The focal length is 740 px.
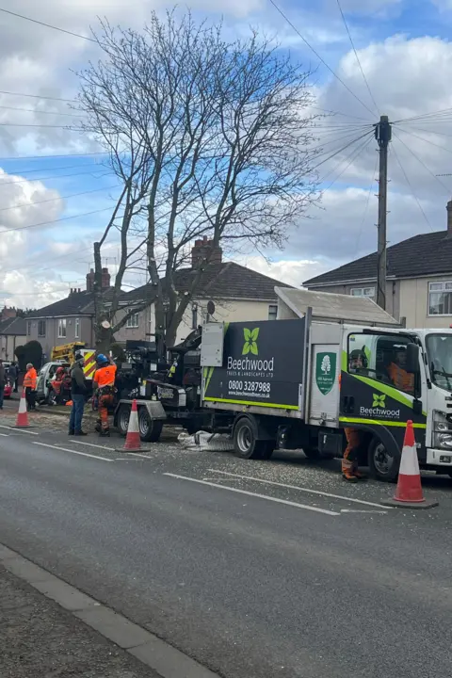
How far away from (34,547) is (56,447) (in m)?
8.24

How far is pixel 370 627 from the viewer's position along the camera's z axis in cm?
493

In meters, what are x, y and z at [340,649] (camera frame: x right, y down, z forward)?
(0.70, 1.91, 4.56)

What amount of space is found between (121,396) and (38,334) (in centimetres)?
4849

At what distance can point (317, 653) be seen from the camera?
4488mm

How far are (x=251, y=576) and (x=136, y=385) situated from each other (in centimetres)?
1203

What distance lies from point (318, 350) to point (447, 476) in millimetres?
3041

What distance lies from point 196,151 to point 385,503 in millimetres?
16599

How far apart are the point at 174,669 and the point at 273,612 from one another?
1.17 m

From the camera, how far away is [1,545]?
22.6 feet

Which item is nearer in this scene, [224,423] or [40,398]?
[224,423]

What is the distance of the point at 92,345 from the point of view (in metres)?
56.0

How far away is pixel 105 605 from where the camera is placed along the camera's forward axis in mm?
5320

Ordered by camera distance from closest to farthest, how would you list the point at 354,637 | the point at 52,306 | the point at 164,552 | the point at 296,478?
the point at 354,637
the point at 164,552
the point at 296,478
the point at 52,306

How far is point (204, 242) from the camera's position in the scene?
84.8ft

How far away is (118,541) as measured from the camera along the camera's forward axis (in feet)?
23.7

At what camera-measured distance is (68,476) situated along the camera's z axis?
36.7 ft

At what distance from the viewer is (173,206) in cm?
2394

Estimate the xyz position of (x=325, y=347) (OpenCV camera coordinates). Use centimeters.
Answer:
(164, 13, 1221)

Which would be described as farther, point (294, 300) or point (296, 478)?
point (294, 300)

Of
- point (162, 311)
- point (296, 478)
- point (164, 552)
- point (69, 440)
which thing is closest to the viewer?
point (164, 552)

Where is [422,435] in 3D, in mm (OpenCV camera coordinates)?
(2864, 1408, 10820)
